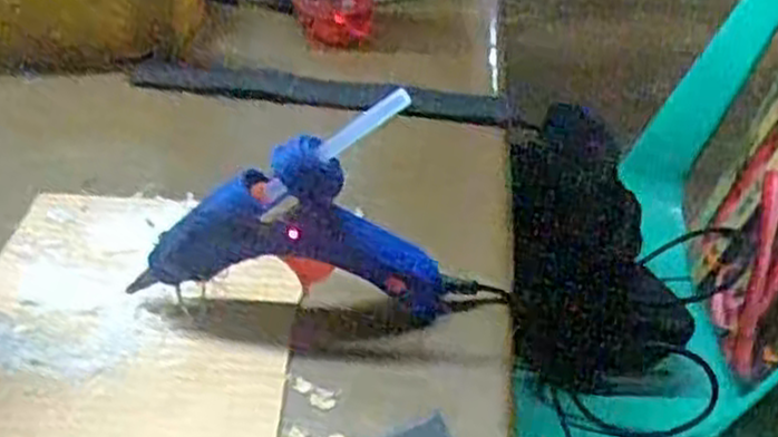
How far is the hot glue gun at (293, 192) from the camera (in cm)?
39.8
